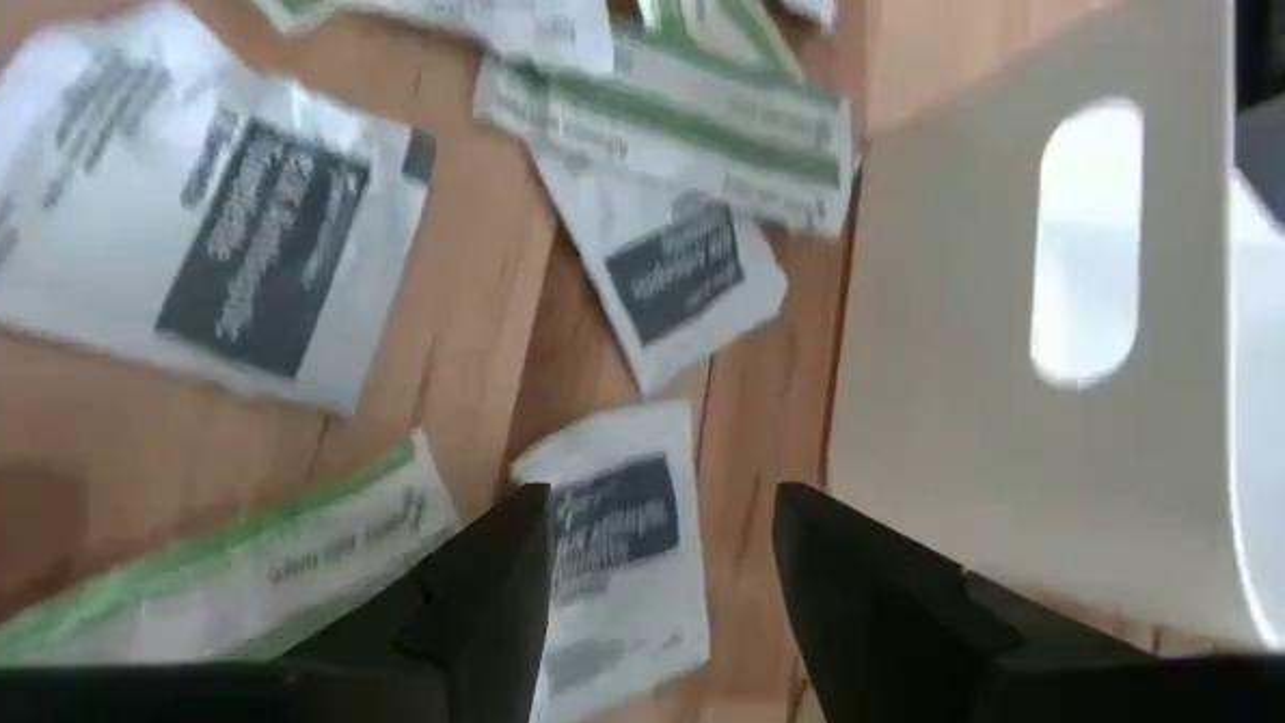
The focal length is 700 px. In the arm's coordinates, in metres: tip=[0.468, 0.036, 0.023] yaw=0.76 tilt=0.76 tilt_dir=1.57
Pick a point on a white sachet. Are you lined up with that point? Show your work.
White sachet: at (616, 465)
Spot straight below the gripper: (587, 505)
Gap right in the picture ~ 0.007 m
Gap up in the picture ~ 0.009 m
Picture right, in the arm's axes = (cos(yaw), sin(yaw)) = (cos(0.76), sin(0.76)) = (0.725, 0.689)
Picture up, in the arm's axes = (-sin(yaw), cos(yaw)) = (-0.689, 0.725)
Move = gap right * picture right + gap up * picture up = 0.007 * (0.725, 0.689) + 0.009 * (-0.689, 0.725) = (-0.001, 0.011) m
Target = tip + move = (0.468, 0.036) + (-0.001, 0.011) = (0.467, 0.047) m
Length of the move = sqrt((-0.001)**2 + 0.011**2) = 0.011 m
Lined up (within 0.02 m)? 0.011 < 0.02, so yes
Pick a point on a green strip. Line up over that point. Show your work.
Green strip: at (158, 575)
Spot straight below the gripper: (587, 505)
Gap right in the picture ~ -0.068 m
Gap up in the picture ~ -0.009 m
Picture right, in the arm's axes = (cos(yaw), sin(yaw)) = (cos(0.76), sin(0.76)) = (0.725, 0.689)
Picture up, in the arm's axes = (-sin(yaw), cos(yaw)) = (-0.689, 0.725)
Move = gap right * picture right + gap up * picture up = -0.068 * (0.725, 0.689) + (-0.009) * (-0.689, 0.725) = (-0.043, -0.053) m
Target = tip + move = (0.468, 0.036) + (-0.043, -0.053) = (0.425, -0.017) m
Length of the move = sqrt((-0.043)**2 + (-0.053)**2) = 0.068 m
Already lined up (within 0.02 m)? 0.068 >= 0.02, so no
